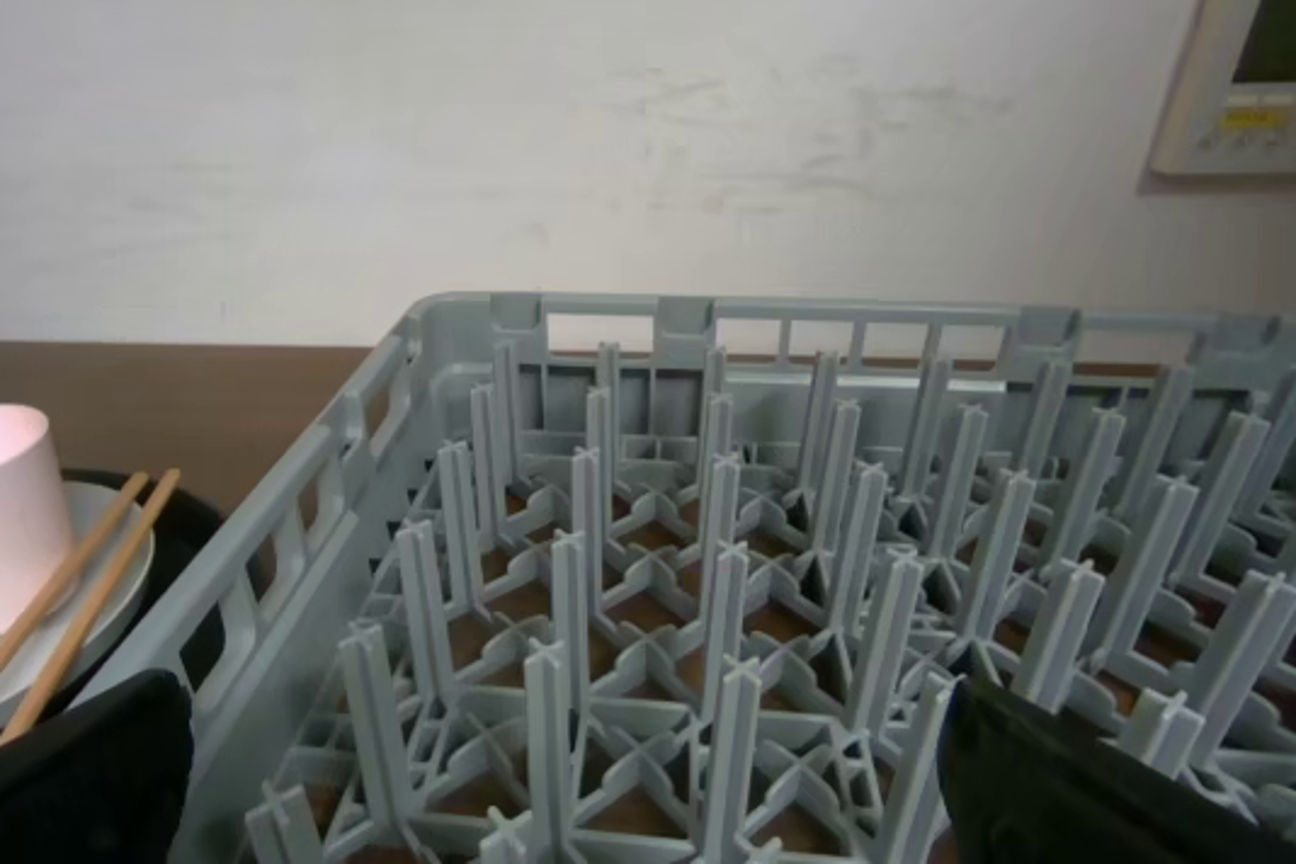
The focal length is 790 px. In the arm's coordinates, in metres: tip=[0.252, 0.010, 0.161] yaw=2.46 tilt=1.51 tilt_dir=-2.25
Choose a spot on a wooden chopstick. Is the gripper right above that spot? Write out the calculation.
Wooden chopstick: pixel (52, 588)
Where the gripper would land: below the picture
Error right in the picture ≈ -0.222 m
Error up in the picture ≈ 0.193 m
Picture right, in the arm's axes = (cos(yaw), sin(yaw)) = (cos(2.46), sin(2.46)) = (-0.777, 0.630)
Picture up, in the arm's axes = (-sin(yaw), cos(yaw)) = (-0.630, -0.777)
Move = error right × picture right + error up × picture up = -0.222 × (-0.777, 0.630) + 0.193 × (-0.630, -0.777) = (0.051, -0.290) m
Target = tip + move = (0.252, 0.010) + (0.051, -0.290) = (0.303, -0.280) m
Length of the move = √(0.051² + (-0.290)²) = 0.294 m
Lined up (within 0.02 m)? 0.294 ≥ 0.02, so no
